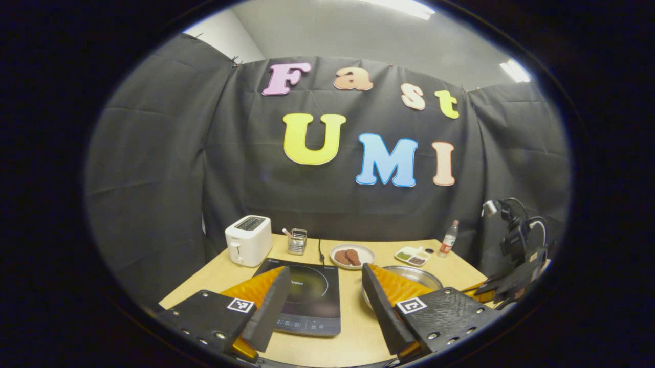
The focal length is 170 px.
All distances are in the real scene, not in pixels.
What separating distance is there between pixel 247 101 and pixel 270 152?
1.498 ft

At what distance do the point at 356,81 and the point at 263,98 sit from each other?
24.46 inches

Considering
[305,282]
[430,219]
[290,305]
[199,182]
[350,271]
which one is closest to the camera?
[290,305]

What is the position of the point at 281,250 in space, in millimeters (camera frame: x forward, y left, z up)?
(760, 238, -373)

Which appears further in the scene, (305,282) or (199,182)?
(199,182)

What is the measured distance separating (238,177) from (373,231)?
943 mm

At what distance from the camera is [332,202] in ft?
3.14

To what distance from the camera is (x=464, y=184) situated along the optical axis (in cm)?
93.0

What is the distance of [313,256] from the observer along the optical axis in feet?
2.43

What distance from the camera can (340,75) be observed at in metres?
0.85

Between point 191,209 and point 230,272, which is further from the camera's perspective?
point 191,209

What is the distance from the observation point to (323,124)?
0.90 metres

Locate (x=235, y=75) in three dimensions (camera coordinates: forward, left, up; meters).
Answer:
(0.792, 0.685, 0.943)

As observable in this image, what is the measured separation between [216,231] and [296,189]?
70.1 centimetres

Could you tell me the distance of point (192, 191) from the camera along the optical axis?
2.422 feet

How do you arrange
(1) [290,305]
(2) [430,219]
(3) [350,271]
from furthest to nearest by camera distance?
1. (2) [430,219]
2. (3) [350,271]
3. (1) [290,305]

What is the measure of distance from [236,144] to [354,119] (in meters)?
0.75

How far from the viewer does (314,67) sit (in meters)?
0.84

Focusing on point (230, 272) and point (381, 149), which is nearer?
point (230, 272)

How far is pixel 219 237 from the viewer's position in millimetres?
938

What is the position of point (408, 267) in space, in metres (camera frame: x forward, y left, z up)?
(0.559, -0.345, -0.392)

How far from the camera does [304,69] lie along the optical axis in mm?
834

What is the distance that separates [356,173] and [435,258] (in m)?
0.74
